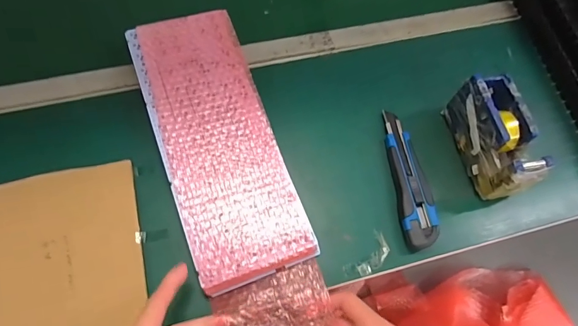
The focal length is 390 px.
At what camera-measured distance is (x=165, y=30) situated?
19.81 inches

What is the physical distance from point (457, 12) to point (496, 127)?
0.26 metres

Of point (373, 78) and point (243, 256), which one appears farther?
point (373, 78)

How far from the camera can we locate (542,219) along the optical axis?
1.492 ft

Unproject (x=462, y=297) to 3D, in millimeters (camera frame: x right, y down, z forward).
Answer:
(489, 379, 1086)

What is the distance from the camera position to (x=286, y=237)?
1.331 ft

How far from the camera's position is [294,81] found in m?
0.56

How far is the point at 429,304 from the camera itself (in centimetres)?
104.0

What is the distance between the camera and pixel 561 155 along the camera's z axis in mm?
501

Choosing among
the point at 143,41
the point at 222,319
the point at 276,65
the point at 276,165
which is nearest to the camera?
the point at 222,319

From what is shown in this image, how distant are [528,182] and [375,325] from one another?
0.752 feet

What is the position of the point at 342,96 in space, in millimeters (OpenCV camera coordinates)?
(80, -98, 573)

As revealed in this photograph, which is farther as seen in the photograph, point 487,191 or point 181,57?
point 181,57

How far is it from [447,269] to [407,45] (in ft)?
2.75

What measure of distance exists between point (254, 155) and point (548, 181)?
366 mm

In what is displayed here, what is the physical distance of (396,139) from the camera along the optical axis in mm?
486

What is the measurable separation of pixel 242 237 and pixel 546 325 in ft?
3.49

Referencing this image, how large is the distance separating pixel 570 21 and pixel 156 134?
60.1 centimetres

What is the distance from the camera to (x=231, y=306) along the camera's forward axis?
0.39 metres

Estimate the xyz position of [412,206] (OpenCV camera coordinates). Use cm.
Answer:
(13.9, 5.0, 43.6)

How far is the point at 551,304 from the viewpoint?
1082 millimetres

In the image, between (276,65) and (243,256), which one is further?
(276,65)

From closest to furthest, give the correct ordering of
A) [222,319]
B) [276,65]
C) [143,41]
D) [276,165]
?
[222,319], [276,165], [143,41], [276,65]
